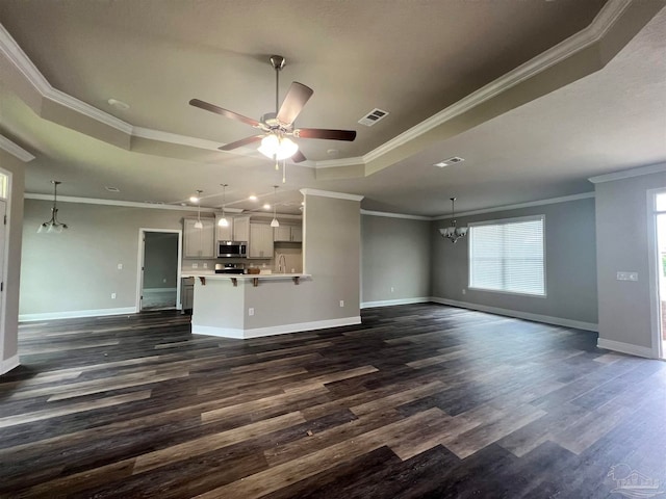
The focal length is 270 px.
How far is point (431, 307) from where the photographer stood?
25.1ft

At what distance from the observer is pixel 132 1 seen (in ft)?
5.58

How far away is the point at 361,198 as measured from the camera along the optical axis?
18.9 ft

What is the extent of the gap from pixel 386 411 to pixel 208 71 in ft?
11.1

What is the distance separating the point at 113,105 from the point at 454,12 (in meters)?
3.21

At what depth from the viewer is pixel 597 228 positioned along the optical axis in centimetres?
434

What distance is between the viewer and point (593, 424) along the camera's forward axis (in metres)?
2.27

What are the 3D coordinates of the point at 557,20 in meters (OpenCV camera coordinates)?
(1.50, -1.53, 1.81)

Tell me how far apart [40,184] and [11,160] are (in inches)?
91.5

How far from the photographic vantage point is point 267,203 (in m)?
6.58

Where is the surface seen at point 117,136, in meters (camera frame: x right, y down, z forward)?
(-2.50, -1.31, 3.14)

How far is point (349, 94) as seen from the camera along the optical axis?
8.61 ft

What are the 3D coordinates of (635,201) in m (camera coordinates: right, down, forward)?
(4.41, -0.71, 3.96)

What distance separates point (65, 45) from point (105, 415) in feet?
9.91

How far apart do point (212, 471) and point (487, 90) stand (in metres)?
3.72

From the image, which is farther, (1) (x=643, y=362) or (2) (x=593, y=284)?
(2) (x=593, y=284)

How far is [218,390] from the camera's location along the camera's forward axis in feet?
9.32

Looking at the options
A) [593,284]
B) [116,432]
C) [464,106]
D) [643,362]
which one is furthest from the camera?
[593,284]

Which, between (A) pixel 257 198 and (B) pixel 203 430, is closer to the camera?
(B) pixel 203 430

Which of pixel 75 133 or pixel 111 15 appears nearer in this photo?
pixel 111 15

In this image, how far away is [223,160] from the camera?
3.80 meters

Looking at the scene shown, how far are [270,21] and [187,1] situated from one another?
1.64 ft

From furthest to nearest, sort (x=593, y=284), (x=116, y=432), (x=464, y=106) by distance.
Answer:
(x=593, y=284)
(x=464, y=106)
(x=116, y=432)
